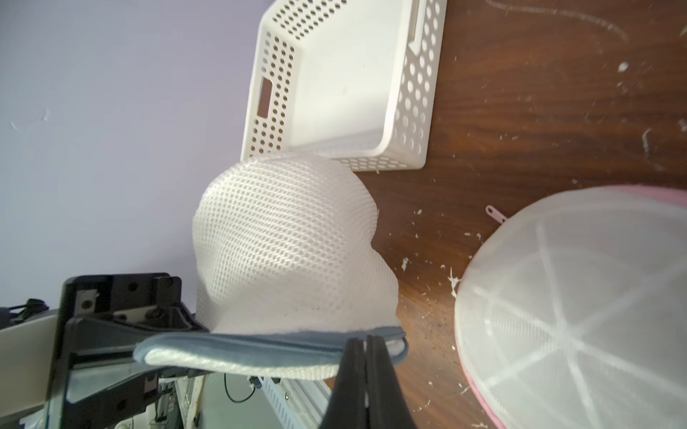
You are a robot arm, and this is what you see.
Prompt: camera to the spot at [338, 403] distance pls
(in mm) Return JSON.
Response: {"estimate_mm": 63}

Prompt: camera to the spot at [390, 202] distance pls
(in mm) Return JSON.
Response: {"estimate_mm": 292}

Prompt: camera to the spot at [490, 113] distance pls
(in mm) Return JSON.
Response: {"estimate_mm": 222}

